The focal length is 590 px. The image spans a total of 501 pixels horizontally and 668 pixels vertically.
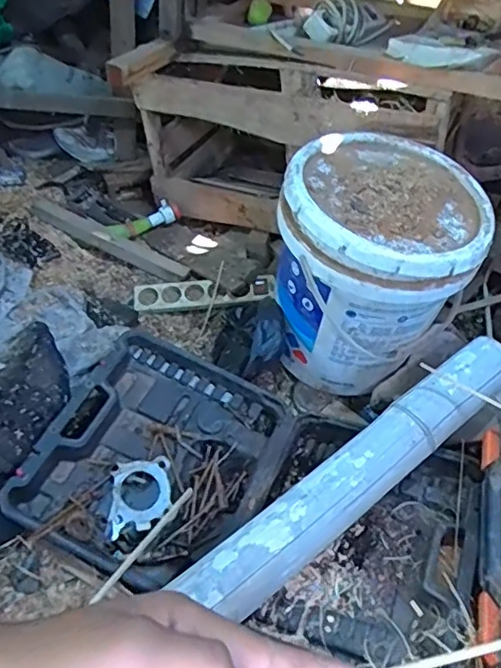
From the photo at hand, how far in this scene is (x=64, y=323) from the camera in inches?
39.48

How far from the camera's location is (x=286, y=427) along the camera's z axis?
2.844 feet

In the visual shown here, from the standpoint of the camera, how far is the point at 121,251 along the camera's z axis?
47.06 inches

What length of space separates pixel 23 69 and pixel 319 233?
3.109ft

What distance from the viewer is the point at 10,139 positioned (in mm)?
1380

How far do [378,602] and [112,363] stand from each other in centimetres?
47.4

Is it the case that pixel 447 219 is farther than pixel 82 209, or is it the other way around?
pixel 82 209

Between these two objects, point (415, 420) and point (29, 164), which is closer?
point (415, 420)

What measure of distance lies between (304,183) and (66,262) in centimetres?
56.1

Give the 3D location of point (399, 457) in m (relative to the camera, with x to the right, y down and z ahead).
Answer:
(0.190, 0.156, 0.749)

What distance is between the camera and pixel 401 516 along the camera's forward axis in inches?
31.02

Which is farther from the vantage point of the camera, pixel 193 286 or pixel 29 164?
pixel 29 164

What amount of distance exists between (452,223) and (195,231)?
2.014 ft

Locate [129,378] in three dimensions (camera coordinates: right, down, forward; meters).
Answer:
(-0.180, 0.066, 0.899)

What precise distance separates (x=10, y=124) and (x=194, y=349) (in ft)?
2.340

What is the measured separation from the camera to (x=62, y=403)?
850 millimetres

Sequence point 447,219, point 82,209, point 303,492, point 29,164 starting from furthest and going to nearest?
point 29,164, point 82,209, point 447,219, point 303,492

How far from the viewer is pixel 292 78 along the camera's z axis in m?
0.963

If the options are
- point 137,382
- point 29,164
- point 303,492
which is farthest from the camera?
point 29,164

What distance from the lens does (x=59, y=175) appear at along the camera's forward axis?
1.405 metres

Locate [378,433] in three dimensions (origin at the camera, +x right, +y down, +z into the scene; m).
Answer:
(0.166, 0.129, 0.762)

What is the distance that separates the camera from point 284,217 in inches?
32.10

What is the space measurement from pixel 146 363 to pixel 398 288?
39.4 centimetres
